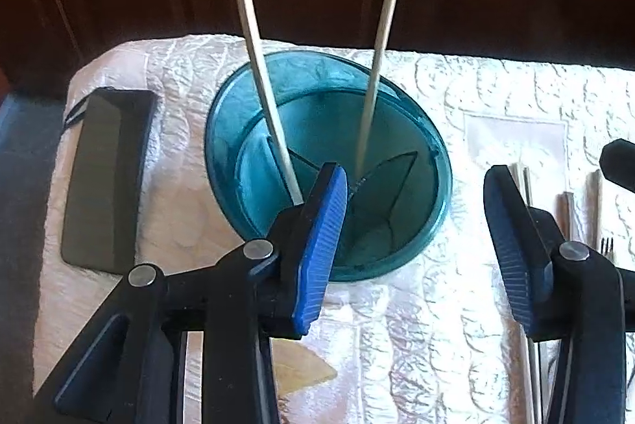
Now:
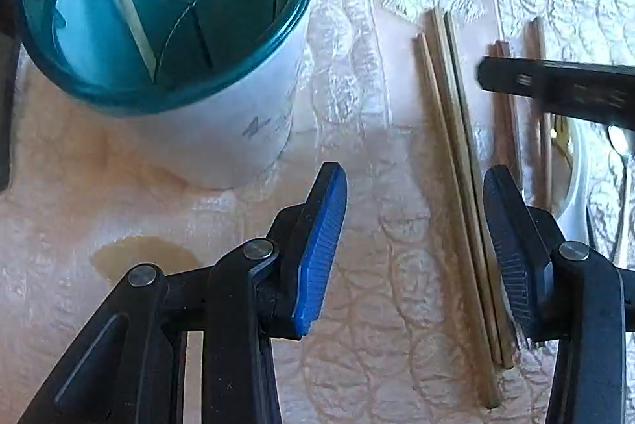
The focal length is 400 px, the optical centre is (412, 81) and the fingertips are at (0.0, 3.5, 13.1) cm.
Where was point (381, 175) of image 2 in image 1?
[467, 301]
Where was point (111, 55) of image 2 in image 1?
[266, 208]
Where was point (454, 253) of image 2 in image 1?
[517, 360]
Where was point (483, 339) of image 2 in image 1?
[530, 422]
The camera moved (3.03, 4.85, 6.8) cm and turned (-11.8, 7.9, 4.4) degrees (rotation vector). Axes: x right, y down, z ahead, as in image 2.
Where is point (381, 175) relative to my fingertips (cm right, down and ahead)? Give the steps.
Same point in image 1: (467, 301)
Lens distortion: too large to triangulate
Depth by eye ≈ 22.1 cm
Right of the camera = (x - centre x) × depth / focal length = (381 - 412) × 22.1 / 400 = -1.7 cm
Down from the camera = (y - centre y) × depth / focal length = (175 - 81) × 22.1 / 400 = 5.2 cm
Offset = (right, down, depth) - fingertips = (-1.7, 5.2, 22.1) - (0.0, 3.5, 13.1) = (-1.7, 1.7, 9.0) cm
If I closed now, would that point be between the fingertips? no
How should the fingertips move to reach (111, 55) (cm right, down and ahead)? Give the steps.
Same point in image 1: (266, 208)
Lens distortion: too large to triangulate
Depth by eye ≈ 14.1 cm
Right of the camera ≈ -13.5 cm
Down from the camera ≈ -1.2 cm
Offset = (right, down, depth) - fingertips = (-13.5, -1.2, 14.1) - (0.0, 3.5, 13.1) = (-13.5, -4.7, 1.0) cm
If I closed now, would that point be between the fingertips? no
